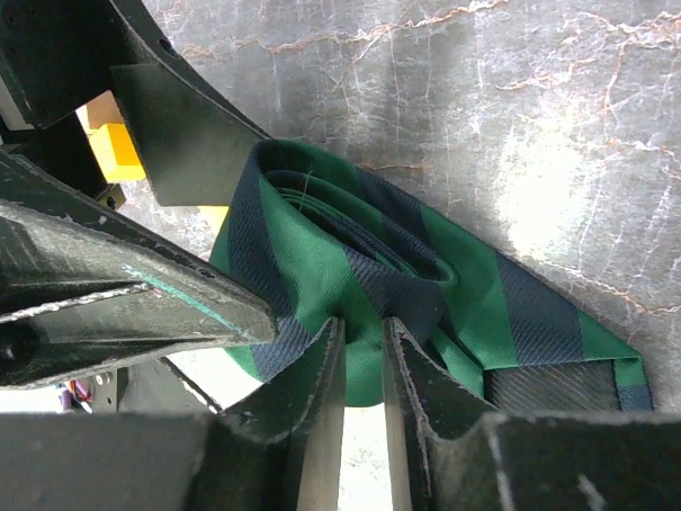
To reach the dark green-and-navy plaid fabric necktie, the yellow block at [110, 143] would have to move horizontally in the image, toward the right.
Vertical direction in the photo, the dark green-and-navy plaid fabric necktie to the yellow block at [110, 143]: up.
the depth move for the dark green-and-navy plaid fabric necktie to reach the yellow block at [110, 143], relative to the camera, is farther
